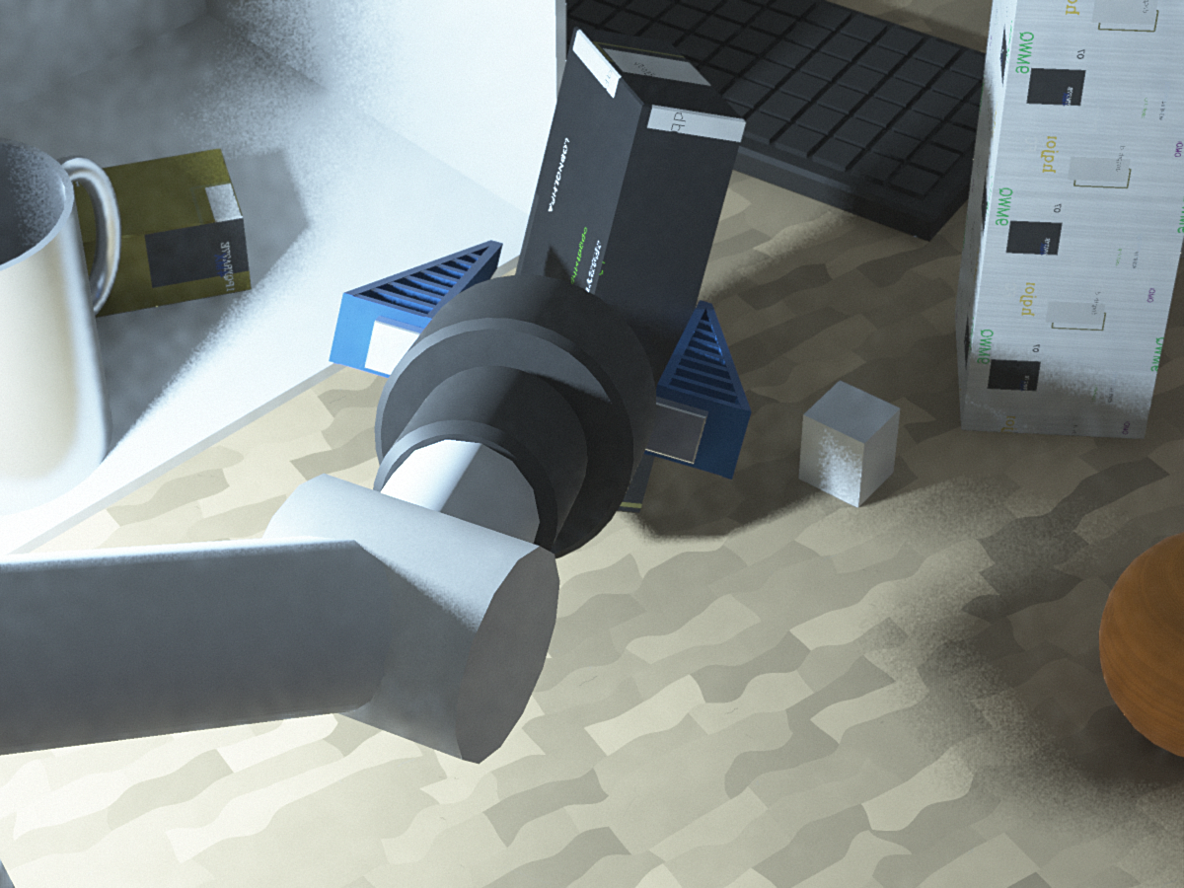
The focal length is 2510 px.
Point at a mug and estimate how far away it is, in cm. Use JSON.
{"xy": [51, 325], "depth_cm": 90.6}
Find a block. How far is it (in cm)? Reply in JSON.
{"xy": [849, 443], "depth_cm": 93.9}
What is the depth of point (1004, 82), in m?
0.885
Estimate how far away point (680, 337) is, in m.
0.888
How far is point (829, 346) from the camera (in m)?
1.027
